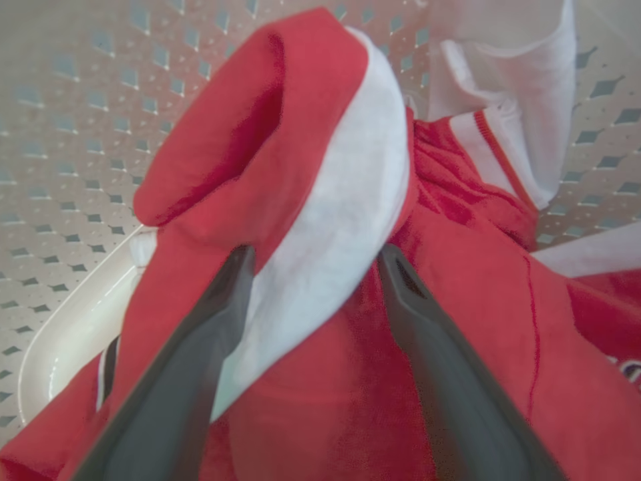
**Compare the depth of the spot at pixel (62, 187) and the spot at pixel (33, 90); which is closer to the camera? Reply in plain English.**
The spot at pixel (33, 90).

**I'd like to know the distance between the spot at pixel (33, 90) and the spot at pixel (93, 103). A rough figure will do. Reply in plain English.**
2 cm

**What depth would a depth sensor at the camera report for the spot at pixel (15, 79)? A rough figure will do. Reply in plain English.**
8 cm, roughly.

**How far back from the lens is the spot at pixel (159, 75)? A rough figure will do. Reply in plain English.**
Around 12 cm.

**Estimate how far from the lens the spot at pixel (93, 103) is. A rough figure will do. Reply in plain English.**
Close to 11 cm.

**The spot at pixel (45, 311) — depth? A rough figure will do. Reply in plain English.**
It's roughly 15 cm from the lens.

**Estimate the distance from the camera to the spot at pixel (61, 368). A rough figure will do. Reply in plain English.**
That's 17 cm.

